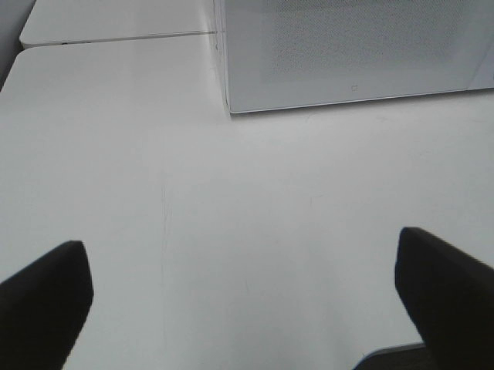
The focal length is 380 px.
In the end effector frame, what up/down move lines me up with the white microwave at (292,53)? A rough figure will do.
39 millimetres up.

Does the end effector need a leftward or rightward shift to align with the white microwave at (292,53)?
Right.

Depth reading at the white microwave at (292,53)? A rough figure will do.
450 millimetres.

